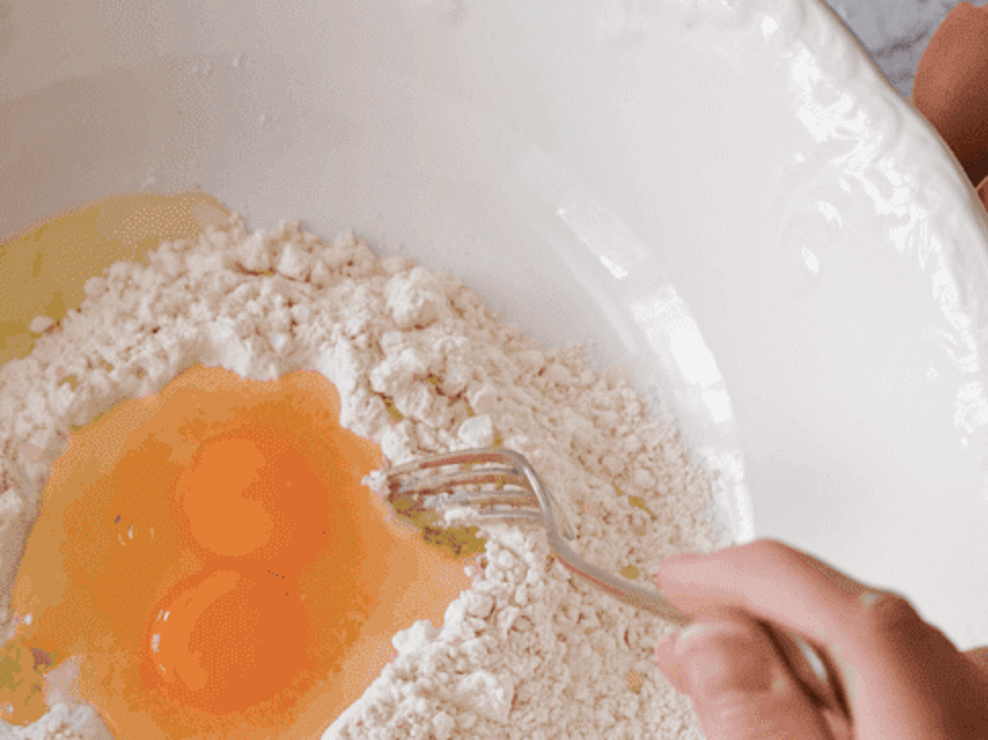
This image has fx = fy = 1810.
depth of the metal fork
(in mm) Just the number.
396
From point (367, 101), how far is the metal fork at pixel (536, 503)? (in mm) Just the number.
112
How far is point (367, 101) from where the picture was taken? (in mm) Just the number.
432
How far does the camera sit from point (348, 524)? (in mm) Just the number.
424
So is point (54, 618) further from the camera than 770 millimetres, would you say? Yes or no?
No.
Looking at this photo, what's the depth of point (279, 475)? (in mm) Just the number.
423
Report the point-to-point distance between point (348, 524) and point (54, 618). (in mm) Just the number.
72
